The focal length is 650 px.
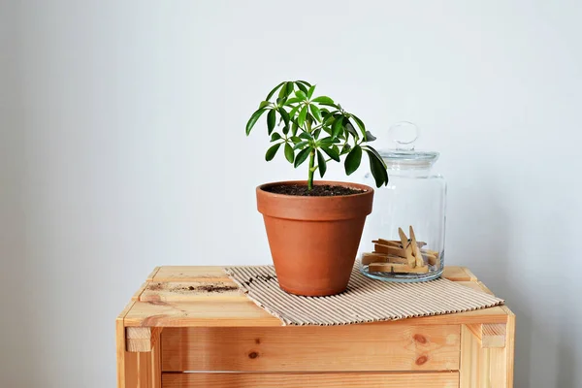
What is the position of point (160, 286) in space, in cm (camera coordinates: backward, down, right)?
(-119, 17, -24)

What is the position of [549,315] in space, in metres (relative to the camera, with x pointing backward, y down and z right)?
(-1.54, 0.29, 0.61)

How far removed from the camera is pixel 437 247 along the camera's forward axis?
129 centimetres

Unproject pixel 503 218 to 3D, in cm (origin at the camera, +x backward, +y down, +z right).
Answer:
(-151, 6, 50)

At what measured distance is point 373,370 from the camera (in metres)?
1.39

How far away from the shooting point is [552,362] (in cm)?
154

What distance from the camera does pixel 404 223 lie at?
130 cm

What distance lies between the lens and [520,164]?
150cm

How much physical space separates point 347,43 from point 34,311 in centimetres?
95

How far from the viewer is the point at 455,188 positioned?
1508 millimetres

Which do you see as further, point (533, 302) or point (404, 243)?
point (533, 302)

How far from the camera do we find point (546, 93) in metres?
1.48

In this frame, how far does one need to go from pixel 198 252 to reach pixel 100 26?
21.8 inches

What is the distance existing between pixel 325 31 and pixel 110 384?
0.95 metres

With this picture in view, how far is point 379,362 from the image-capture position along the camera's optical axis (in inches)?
54.4

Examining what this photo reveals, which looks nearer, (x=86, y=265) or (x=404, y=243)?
(x=404, y=243)

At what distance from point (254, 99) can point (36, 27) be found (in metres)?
0.51

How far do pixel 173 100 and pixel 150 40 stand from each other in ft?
0.46

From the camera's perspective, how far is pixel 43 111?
4.77ft

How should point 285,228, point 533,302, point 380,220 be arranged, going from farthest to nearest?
point 533,302 > point 380,220 > point 285,228

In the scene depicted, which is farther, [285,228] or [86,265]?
[86,265]

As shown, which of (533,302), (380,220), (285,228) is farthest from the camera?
(533,302)

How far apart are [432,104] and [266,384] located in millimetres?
724
